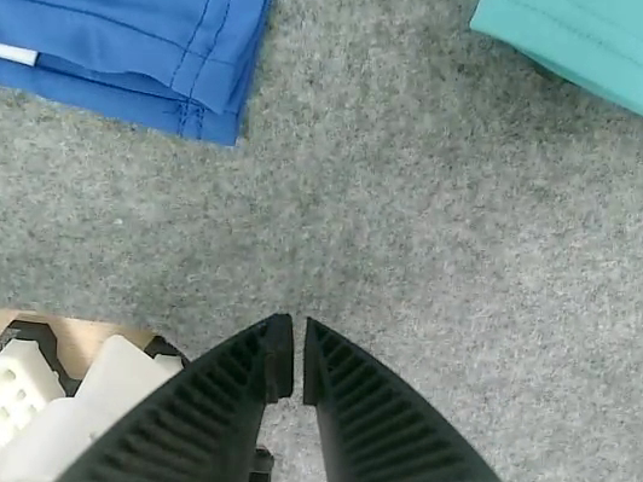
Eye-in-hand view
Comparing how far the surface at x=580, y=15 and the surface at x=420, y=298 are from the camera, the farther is the surface at x=420, y=298.
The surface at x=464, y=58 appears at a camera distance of 203mm.
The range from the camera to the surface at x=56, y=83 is 187mm.
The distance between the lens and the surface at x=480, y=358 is 243mm.
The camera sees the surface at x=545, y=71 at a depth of 208mm.
